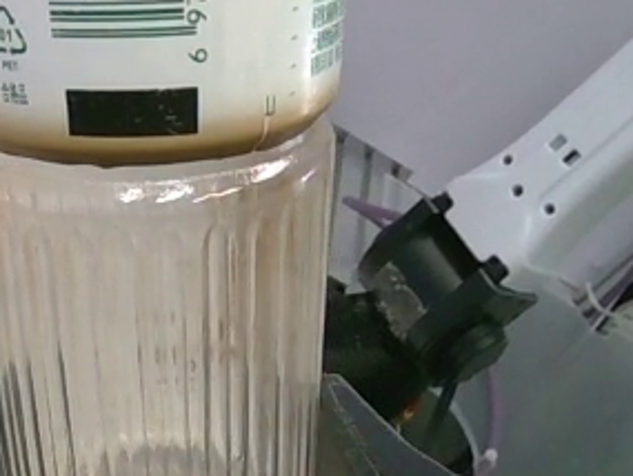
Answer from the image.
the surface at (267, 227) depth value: 111 millimetres
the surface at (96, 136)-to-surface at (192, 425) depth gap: 20 millimetres
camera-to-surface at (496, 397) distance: 664 millimetres
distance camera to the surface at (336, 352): 527 millimetres
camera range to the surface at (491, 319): 475 millimetres
